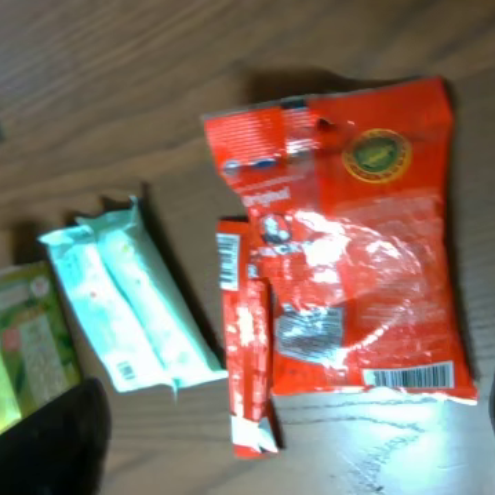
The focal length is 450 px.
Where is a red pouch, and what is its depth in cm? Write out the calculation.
Pixel: (334, 159)
Endpoints: (324, 95), (368, 387)
Span in pixels = √((368 - 324)² + (387 - 95)²) = 295 px
Physical span ≈ 14.5 cm
Distance = focal length · physical span / span in pixels = 450 · 14.5 / 295 = 22.1 cm
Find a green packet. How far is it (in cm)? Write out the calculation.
Pixel: (113, 273)
Endpoints: (85, 218), (175, 389)
Span in pixels = √((175 - 85)² + (389 - 218)²) = 193 px
Physical span ≈ 12.3 cm
Distance = focal length · physical span / span in pixels = 450 · 12.3 / 193 = 28.7 cm
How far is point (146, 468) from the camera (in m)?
0.338
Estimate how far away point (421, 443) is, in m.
0.255
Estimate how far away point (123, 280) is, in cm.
27.0
